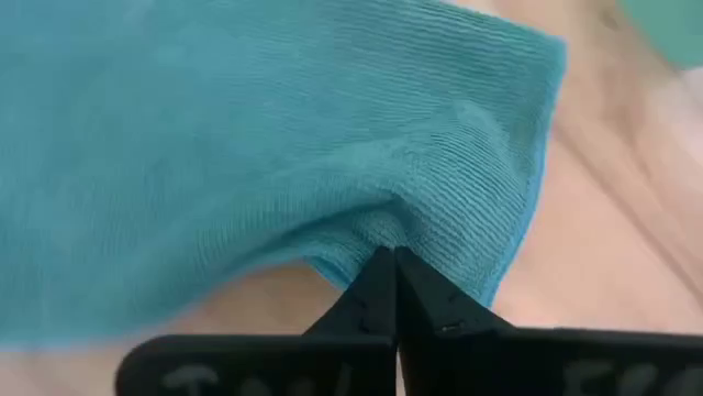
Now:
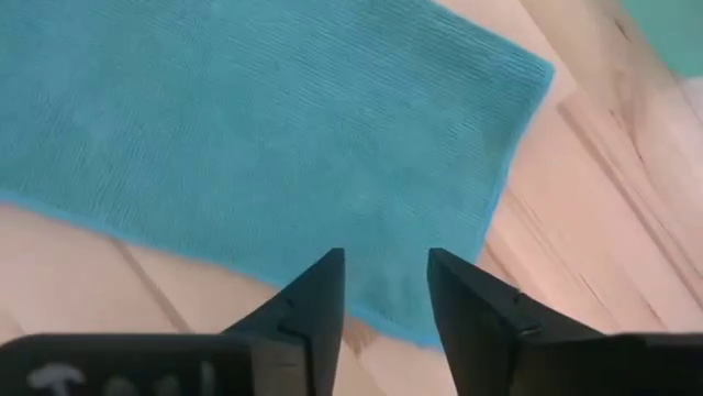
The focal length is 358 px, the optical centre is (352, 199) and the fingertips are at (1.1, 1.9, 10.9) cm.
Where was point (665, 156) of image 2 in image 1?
[668, 161]
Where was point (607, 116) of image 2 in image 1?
[600, 124]
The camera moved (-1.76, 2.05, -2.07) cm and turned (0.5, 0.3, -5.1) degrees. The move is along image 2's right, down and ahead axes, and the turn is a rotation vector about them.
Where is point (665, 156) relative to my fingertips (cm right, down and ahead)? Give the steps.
In image 1: (668, 161)
Lens distortion: small
Corrected for the turn = (668, 161) rotated by (-0.5, -0.3, 5.1) degrees = (666, 192)
Parallax in y = 192 - 156 = 36 px
Pixels from centre = 192 - 199 = -7 px
Depth = (focal length * move down - pixels from centre * move ahead) / parallax = (358 * 2.05 - (-7) * (-2.07)) / 36 = (733.9 - 14.49) / 36 = 719.41 / 36 = 20.0 cm
Right of the camera ≈ 17.7 cm
Down from the camera ≈ -2.4 cm
Offset = (right, down, depth) - fingertips = (17.7, -2.4, 20.0) - (1.1, 1.9, 10.9) = (16.6, -4.3, 9.1) cm
Between the fingers? no
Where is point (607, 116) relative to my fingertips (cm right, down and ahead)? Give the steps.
In image 1: (600, 124)
Lens distortion: small
Corrected for the turn = (600, 124) rotated by (-0.5, -0.3, 5.1) degrees = (602, 150)
Parallax in y = 150 - 116 = 34 px
Pixels from centre = 150 - 199 = -49 px
Depth = (focal length * move down - pixels from centre * move ahead) / parallax = (358 * 2.05 - (-49) * (-2.07)) / 34 = (733.9 - 101.43) / 34 = 632.47 / 34 = 18.6 cm
Right of the camera ≈ 13.4 cm
Down from the camera ≈ -4.4 cm
Offset = (right, down, depth) - fingertips = (13.4, -4.4, 18.6) - (1.1, 1.9, 10.9) = (12.3, -6.3, 7.7) cm
Between the fingers? no
